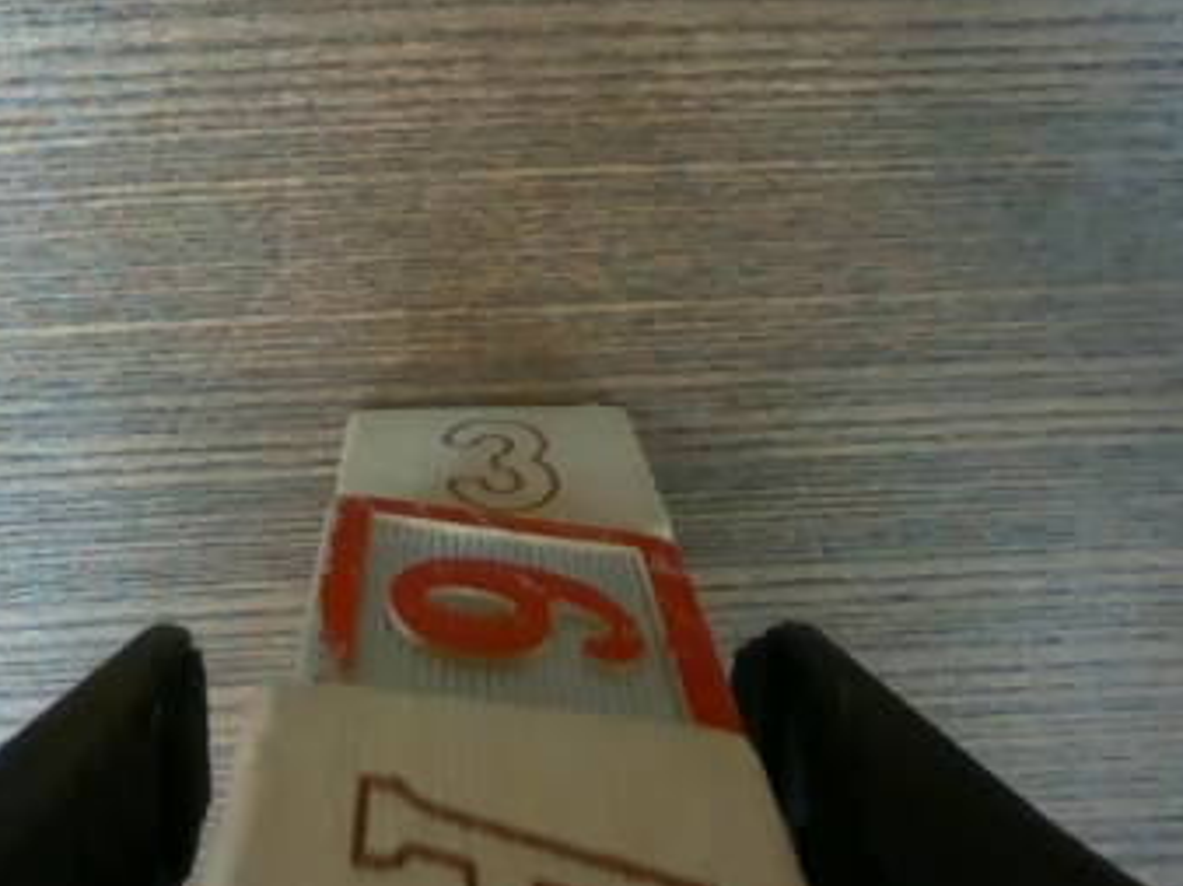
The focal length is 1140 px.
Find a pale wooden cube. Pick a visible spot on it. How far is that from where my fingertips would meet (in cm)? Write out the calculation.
Where the fingertips would meet: at (477, 685), depth ≈ 9.5 cm
Pale wooden cube: at (428, 803), depth ≈ 6.0 cm
Forward = object depth - fingertip depth = 6.0 - 9.5 = -3.5 cm
Right of the fingertips ≈ -0.2 cm
Down from the fingertips ≈ -0.6 cm
Total distance = sqrt(forward^2 + right^2 + down^2) = sqrt((-3.5)^2 + (-0.2)^2 + (-0.6)^2) = 3.6 cm
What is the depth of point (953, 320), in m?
0.12
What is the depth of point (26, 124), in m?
0.12
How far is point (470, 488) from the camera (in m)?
0.10
